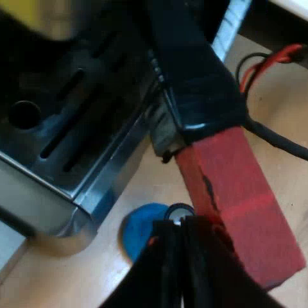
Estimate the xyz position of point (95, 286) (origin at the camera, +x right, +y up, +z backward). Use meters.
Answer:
(-0.041, -0.093, -0.275)

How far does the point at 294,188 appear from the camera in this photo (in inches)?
13.70

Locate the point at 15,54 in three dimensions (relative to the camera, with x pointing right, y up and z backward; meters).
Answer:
(-0.089, 0.064, -0.257)

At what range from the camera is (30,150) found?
0.237 metres

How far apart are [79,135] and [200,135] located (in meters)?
0.148

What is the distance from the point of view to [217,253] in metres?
0.093

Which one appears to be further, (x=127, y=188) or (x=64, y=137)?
(x=127, y=188)

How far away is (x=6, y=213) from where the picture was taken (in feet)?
0.750

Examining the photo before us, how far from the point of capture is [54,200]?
0.232 meters

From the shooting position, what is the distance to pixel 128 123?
0.862ft

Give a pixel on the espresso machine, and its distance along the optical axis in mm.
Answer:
[54, 128], 246 mm

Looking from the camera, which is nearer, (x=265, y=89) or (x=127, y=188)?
(x=127, y=188)

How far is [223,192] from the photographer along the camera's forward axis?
12.0 cm

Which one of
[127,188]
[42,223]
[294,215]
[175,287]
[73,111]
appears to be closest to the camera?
[175,287]

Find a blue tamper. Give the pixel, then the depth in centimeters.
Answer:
[140, 227], 27.7 centimeters

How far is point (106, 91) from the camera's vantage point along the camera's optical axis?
0.872ft

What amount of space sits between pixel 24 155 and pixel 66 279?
95 mm

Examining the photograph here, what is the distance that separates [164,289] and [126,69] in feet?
0.708

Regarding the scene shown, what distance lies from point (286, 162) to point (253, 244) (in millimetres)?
256
